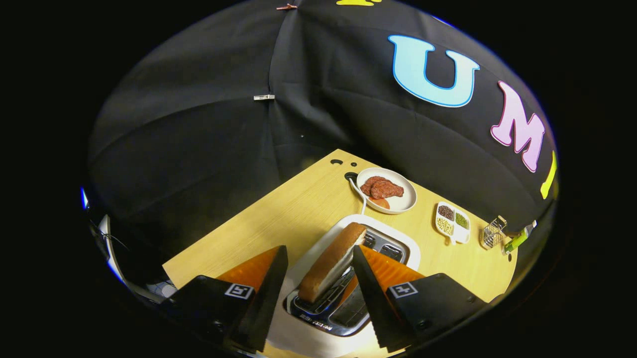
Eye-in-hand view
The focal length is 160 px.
Q: Tell me the distance from the viewpoint to the small divided dish at [452, 223].
A: Roughly 37.9 cm.
Q: Tell me the distance from the viewpoint to the surface at [199, 152].
A: Depth: 46.7 cm.
Q: What's the straight distance from the surface at [301, 254] over to the small divided dish at [452, 223]?
A: 45.7 cm
Q: From the camera, how far is the surface at [402, 211]?
A: Maybe 40.4 cm.
Q: In this picture, how far from the camera is the surface at [395, 85]?
A: About 42.2 cm.
Q: Out of the surface at [301, 254] and the surface at [204, 110], which one is the farther away?
A: The farther one is the surface at [204, 110].
Q: Find the depth of the surface at [205, 109].
A: Looks like 40.3 cm.
